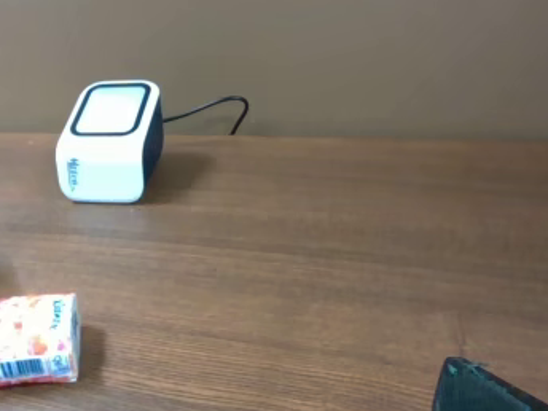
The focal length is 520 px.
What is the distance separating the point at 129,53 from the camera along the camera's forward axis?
0.61 m

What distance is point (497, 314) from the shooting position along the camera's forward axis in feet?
1.21

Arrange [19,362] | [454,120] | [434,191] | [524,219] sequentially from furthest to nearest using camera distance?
1. [454,120]
2. [434,191]
3. [524,219]
4. [19,362]

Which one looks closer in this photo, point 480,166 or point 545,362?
point 545,362

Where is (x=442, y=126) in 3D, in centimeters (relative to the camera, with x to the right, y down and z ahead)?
(18.6, -9.0, 62.1)

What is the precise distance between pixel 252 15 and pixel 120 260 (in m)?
0.32

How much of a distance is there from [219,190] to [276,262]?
13.1cm

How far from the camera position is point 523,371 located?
1.075ft

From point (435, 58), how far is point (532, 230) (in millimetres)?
220

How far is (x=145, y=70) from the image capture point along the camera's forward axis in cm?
61.9

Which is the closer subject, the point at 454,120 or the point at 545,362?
the point at 545,362

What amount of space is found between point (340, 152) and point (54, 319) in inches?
14.72

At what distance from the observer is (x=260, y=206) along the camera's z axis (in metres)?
0.49

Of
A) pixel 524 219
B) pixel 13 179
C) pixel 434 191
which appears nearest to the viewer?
pixel 524 219

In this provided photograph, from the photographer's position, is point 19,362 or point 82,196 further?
point 82,196

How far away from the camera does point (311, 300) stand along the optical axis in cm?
37.7

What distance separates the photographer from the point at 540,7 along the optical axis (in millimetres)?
547

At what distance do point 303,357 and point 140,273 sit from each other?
0.15 m

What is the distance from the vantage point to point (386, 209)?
483 mm

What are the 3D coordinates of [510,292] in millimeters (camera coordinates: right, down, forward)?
(160, 59, 388)

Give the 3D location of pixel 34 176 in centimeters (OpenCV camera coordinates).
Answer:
(-27.3, -3.3, 55.4)

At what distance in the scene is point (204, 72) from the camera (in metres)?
0.61

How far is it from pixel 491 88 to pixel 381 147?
0.13 m
